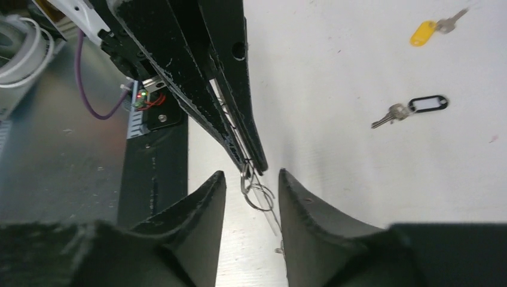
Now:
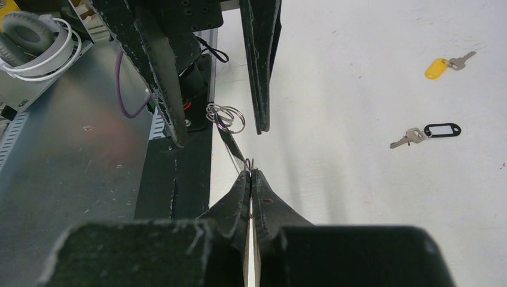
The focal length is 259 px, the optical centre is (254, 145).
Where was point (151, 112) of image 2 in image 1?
[128, 110]
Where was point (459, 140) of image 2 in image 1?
[446, 114]
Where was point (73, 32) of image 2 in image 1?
[43, 31]
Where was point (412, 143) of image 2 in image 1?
[395, 121]
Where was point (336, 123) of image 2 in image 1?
[315, 105]
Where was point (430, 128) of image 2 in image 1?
[415, 103]
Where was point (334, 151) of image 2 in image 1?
[312, 136]
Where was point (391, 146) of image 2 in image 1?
[373, 126]
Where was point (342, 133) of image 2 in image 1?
[321, 116]
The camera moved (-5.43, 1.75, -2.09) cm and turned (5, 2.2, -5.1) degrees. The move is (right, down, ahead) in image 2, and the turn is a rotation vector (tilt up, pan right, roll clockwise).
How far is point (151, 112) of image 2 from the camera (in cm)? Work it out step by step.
In image 1: (128, 110)
Lens distortion: small
With the camera's turn undone = (128, 110) rotated by (-5, -2.2, 5.1) degrees = (119, 121)
Parallax in x = 119 - 151 = -32 px
Pixels from centre = 119 - 254 = -135 px
Depth = (focal length · move right - pixels from centre · move ahead) / parallax = (259 · (-5.43) - (-135) · (-2.09)) / (-32) = (-1406.37 - 282.15) / (-32) = -1688.52 / (-32) = 52.8 cm
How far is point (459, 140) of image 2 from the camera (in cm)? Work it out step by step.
In image 1: (446, 114)
Lens distortion: small
With the camera's turn undone = (446, 114) rotated by (-5, -2.2, 5.1) degrees = (431, 153)
Parallax in x = 431 - 459 = -28 px
Pixels from centre = 431 - 254 = 177 px
Depth = (focal length · move right - pixels from centre · move ahead) / parallax = (259 · (-5.43) - 177 · (-2.09)) / (-28) = (-1406.37 - (-369.93)) / (-28) = -1036.44 / (-28) = 37.0 cm
